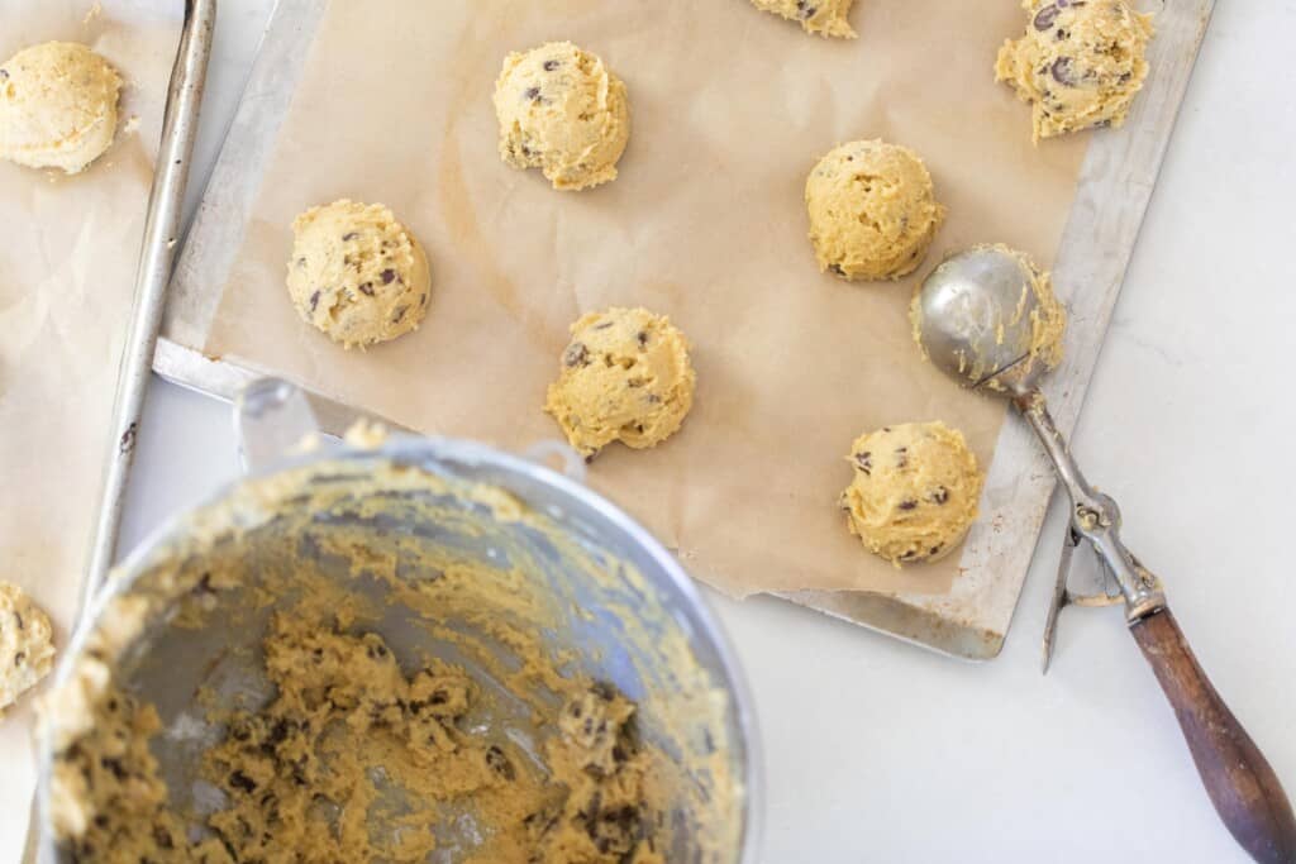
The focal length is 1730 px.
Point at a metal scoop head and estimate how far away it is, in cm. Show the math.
Pixel: (980, 320)
Endpoints: (957, 253), (1009, 392)
Size in the image = √((1009 - 957)² + (392 - 253)²) = 148 px
Actual size ≈ 4.8 cm
Distance from the camera = focal length · actual size / size in the image = 1730 · 4.8 / 148 = 56.1 cm
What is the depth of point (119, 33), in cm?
56.9
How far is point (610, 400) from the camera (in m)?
0.550
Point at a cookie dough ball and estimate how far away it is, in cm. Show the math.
Pixel: (623, 381)
Endpoints: (568, 440), (672, 327)
Size in the image = √((672 - 568)² + (440 - 327)²) = 154 px
Actual size ≈ 5.0 cm
Distance from the camera = focal length · actual size / size in the image = 1730 · 5.0 / 154 = 56.2 cm
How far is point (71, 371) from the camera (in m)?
0.558
